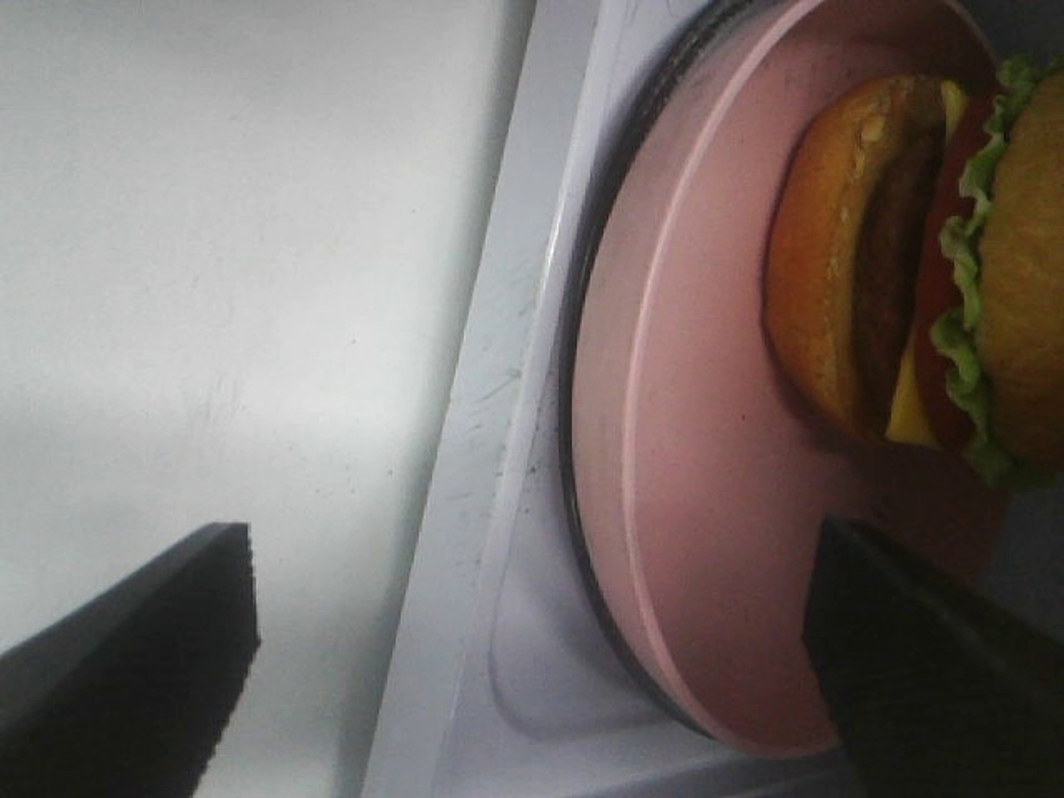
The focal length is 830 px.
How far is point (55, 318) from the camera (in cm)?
17.7
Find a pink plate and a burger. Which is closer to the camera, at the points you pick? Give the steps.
Pink plate: pixel (710, 477), depth ≈ 23.7 cm
Burger: pixel (915, 273), depth ≈ 20.7 cm
Depths: 20.7 < 23.7
Closer to the camera: burger
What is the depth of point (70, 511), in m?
0.183
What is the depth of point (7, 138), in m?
0.167
